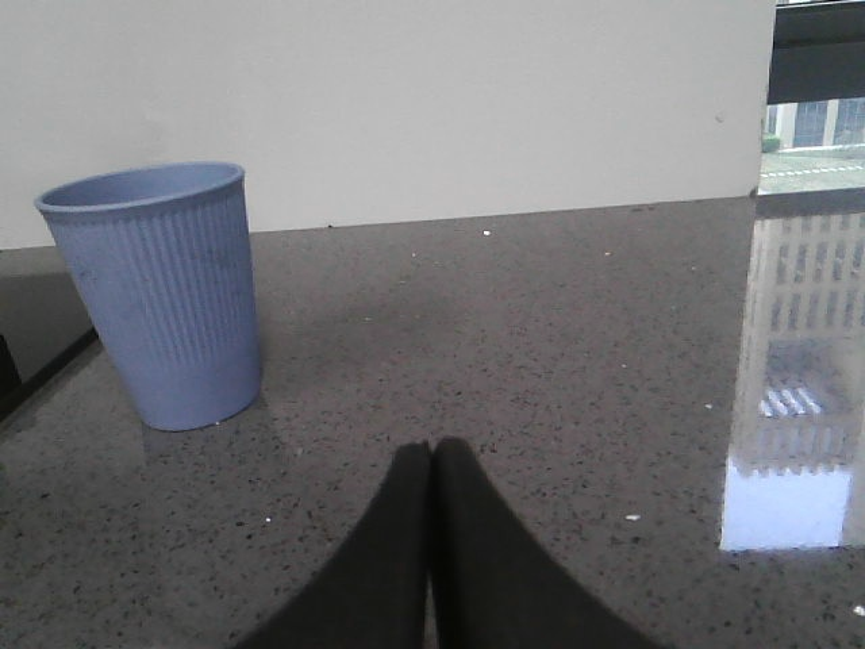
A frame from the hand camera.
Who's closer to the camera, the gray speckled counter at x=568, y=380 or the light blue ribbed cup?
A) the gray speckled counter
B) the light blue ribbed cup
B
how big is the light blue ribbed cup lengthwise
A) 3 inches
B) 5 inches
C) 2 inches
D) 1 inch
B
